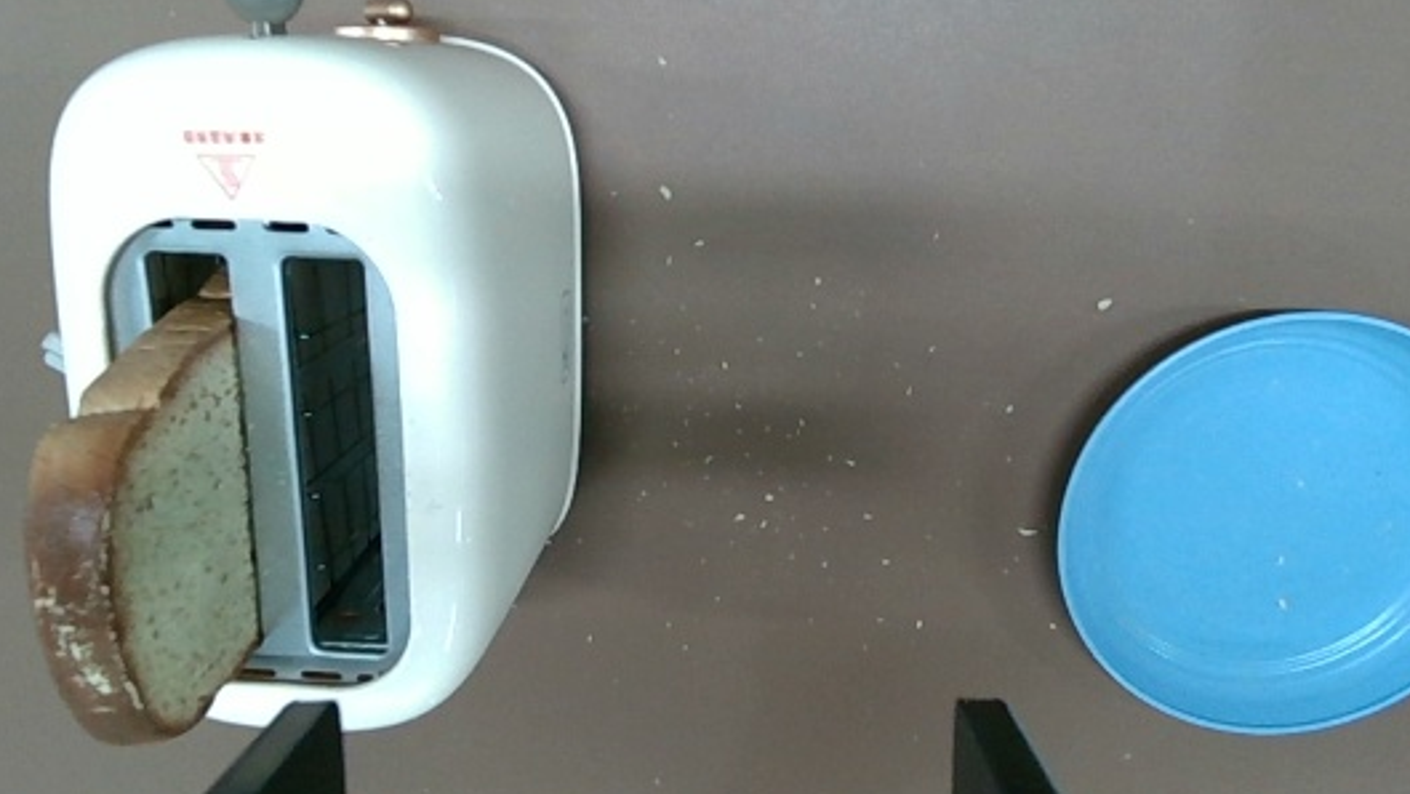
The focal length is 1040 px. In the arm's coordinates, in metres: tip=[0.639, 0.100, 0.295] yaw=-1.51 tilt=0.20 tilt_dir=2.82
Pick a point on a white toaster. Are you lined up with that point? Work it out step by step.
White toaster: pixel (430, 350)
Where the gripper would land: (744, 288)
Gap right in the picture ≈ -0.084 m
Gap up in the picture ≈ 0.020 m (as if seen from straight overhead; perspective puts the point's pixel below the landing spot)
Picture right, in the arm's axes = (cos(yaw), sin(yaw)) = (cos(-1.51), sin(-1.51)) = (0.061, -0.998)
Picture up, in the arm's axes = (-sin(yaw), cos(yaw)) = (0.998, 0.061)
Move = gap right × picture right + gap up × picture up = -0.084 × (0.061, -0.998) + 0.020 × (0.998, 0.061) = (0.015, 0.085) m
Target = tip + move = (0.639, 0.100) + (0.015, 0.085) = (0.654, 0.185) m
Distance to move = √(0.015² + 0.085²) = 0.086 m
Lined up (within 0.02 m)? 0.086 ≥ 0.02, so no
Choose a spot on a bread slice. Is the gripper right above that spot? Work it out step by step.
Bread slice: pixel (153, 534)
Where the gripper would land: (744, 288)
Gap right in the picture ≈ -0.142 m
Gap up in the picture ≈ -0.013 m
Picture right, in the arm's axes = (cos(yaw), sin(yaw)) = (cos(-1.51), sin(-1.51)) = (0.061, -0.998)
Picture up, in the arm's axes = (-sin(yaw), cos(yaw)) = (0.998, 0.061)
Move = gap right × picture right + gap up × picture up = -0.142 × (0.061, -0.998) + (-0.013) × (0.998, 0.061) = (-0.022, 0.141) m
Target = tip + move = (0.639, 0.100) + (-0.022, 0.141) = (0.617, 0.241) m
Distance to move = √((-0.022)² + 0.141²) = 0.143 m
Lined up (within 0.02 m)? 0.143 ≥ 0.02, so no
